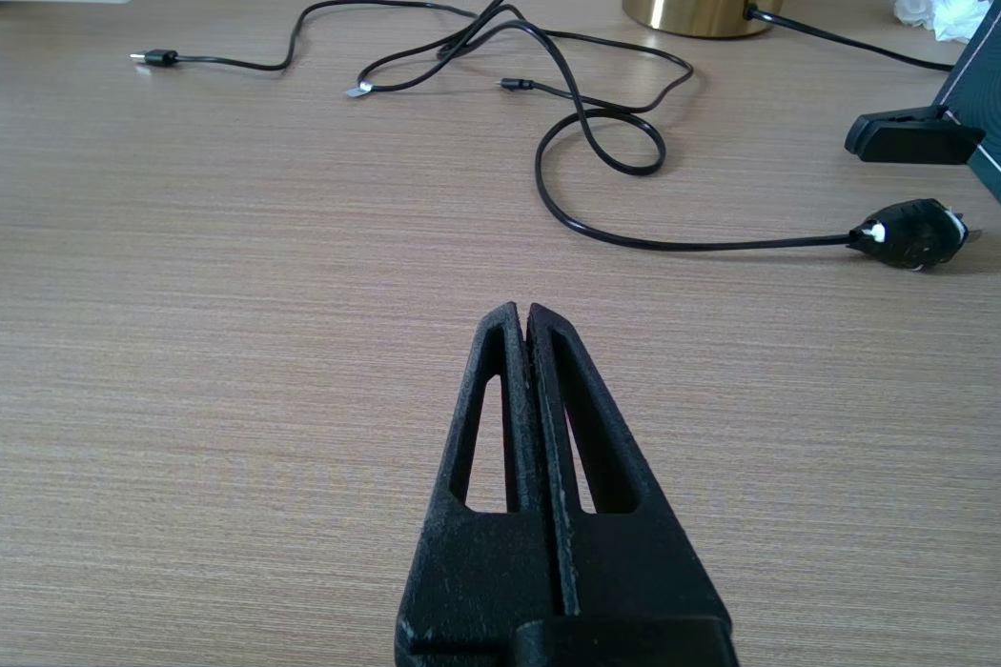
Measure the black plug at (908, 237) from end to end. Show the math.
Physical size ≈ 3.3 cm
Edges: (899, 203), (918, 270)
Size in pixels = sqrt((918 - 899)^2 + (270 - 203)^2) = 70 px
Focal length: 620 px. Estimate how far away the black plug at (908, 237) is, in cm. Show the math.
Depth = focal length * physical size / size in pixels = 620 * 3.3 / 70 = 29.2 cm
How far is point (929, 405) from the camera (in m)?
0.24
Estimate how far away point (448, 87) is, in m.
0.41
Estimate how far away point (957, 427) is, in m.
0.23
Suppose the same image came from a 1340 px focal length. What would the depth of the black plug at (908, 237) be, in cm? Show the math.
Depth = focal length * physical size / size in pixels = 1340 * 3.3 / 70 = 63.2 cm
